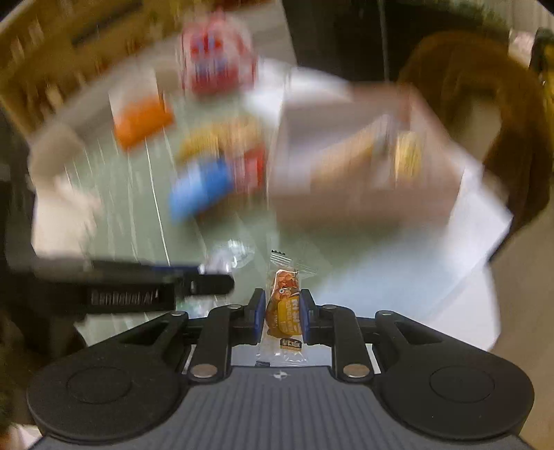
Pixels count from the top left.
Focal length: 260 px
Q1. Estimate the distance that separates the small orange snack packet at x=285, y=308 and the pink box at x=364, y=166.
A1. roughly 25 cm

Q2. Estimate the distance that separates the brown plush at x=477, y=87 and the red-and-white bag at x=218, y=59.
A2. roughly 61 cm

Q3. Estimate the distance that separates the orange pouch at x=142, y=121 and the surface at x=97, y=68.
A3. roughly 108 cm

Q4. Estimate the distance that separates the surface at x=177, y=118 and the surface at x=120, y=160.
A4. roughly 18 cm

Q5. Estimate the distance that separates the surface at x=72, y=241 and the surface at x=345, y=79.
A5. roughly 258 cm

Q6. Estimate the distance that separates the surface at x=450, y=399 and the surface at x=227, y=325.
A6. roughly 7 cm

